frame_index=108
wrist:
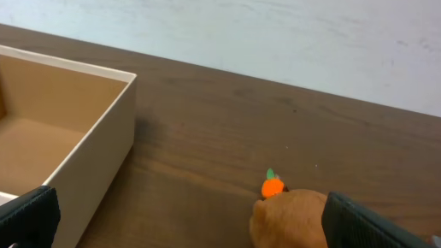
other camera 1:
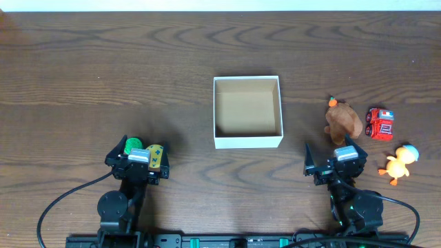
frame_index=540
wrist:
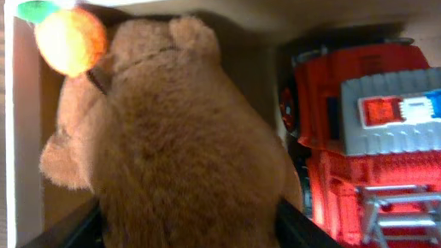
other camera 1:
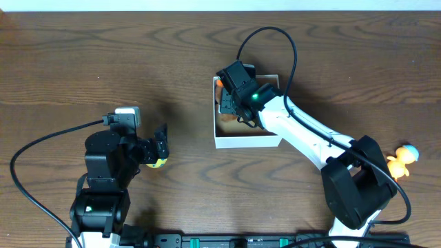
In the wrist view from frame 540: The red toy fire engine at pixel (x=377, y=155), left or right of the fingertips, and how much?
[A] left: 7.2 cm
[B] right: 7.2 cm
[B]
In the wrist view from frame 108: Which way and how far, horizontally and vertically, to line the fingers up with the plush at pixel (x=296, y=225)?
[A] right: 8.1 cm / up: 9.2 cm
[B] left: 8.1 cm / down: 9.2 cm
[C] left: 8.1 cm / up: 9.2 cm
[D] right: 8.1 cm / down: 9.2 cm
[D]
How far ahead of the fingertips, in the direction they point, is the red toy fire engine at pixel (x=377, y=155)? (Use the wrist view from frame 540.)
1.6 cm
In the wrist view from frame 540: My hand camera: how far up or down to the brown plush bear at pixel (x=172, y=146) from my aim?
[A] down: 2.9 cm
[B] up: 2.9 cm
[B]
